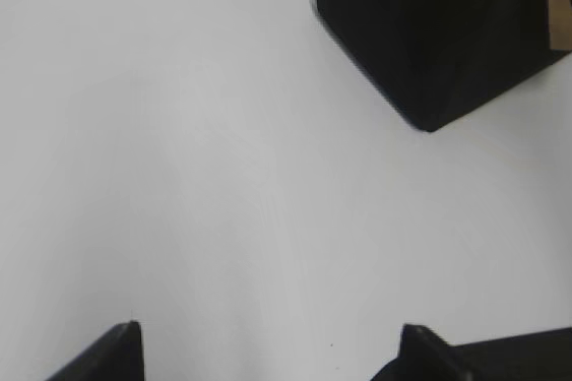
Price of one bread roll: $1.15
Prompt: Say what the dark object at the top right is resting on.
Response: On a pale, flat surface.

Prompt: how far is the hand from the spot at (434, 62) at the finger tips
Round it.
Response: 30 cm.

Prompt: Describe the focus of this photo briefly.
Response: Slightly soft and blurry.

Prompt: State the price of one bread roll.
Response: One bread roll costs $1.15.

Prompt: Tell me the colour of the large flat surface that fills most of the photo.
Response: The surface is a pale greyish white.

